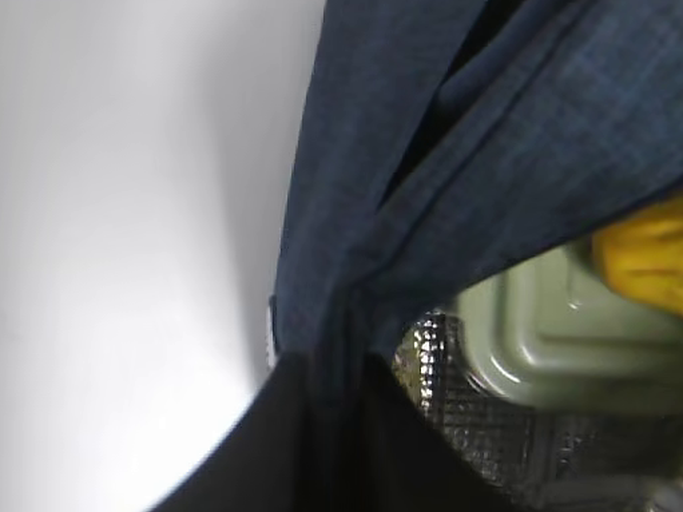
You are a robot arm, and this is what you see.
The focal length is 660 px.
range to point (281, 428) (centimeters): 9.0
viewer distance to point (120, 277) (centimeters): 24.2
real distance point (247, 330) to point (281, 428) (centimeters): 16.9
point (250, 35) observed depth (centimeters): 24.9
point (91, 129) camera depth (centimeters): 23.6
measured depth of point (143, 16) (centimeters): 23.8
depth to point (72, 84) (centimeters): 23.3
point (247, 330) depth value (centimeters): 25.7
